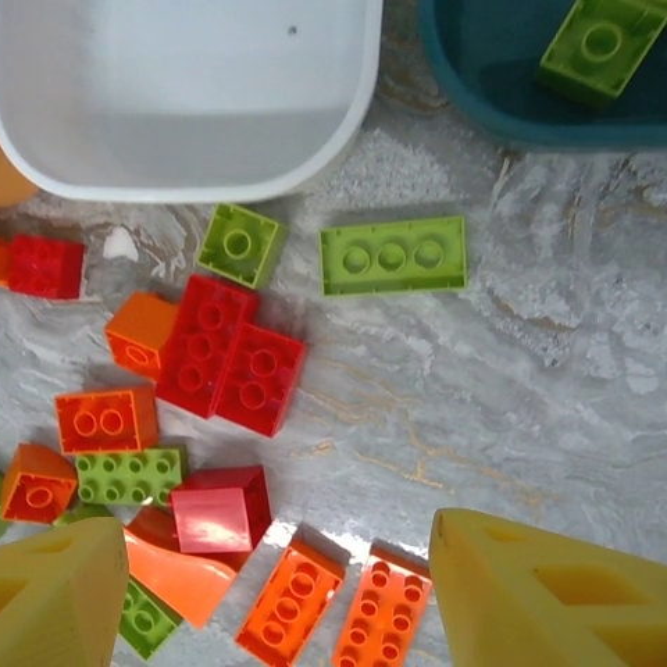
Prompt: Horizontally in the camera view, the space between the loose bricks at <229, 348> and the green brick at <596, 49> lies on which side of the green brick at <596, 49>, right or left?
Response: left

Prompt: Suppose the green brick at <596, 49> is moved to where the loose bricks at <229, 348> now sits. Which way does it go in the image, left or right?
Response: left

